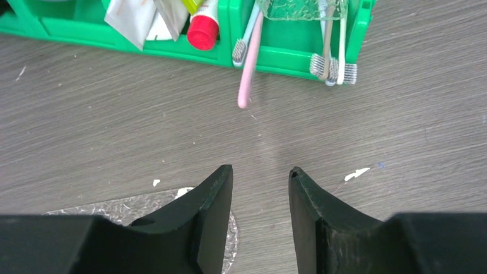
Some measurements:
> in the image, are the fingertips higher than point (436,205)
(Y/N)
Y.
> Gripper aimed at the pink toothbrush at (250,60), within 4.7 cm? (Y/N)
Y
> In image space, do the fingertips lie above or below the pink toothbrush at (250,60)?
In the shot, the fingertips are below the pink toothbrush at (250,60).
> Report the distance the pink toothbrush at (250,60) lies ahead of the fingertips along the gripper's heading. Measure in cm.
The pink toothbrush at (250,60) is 14 cm ahead.
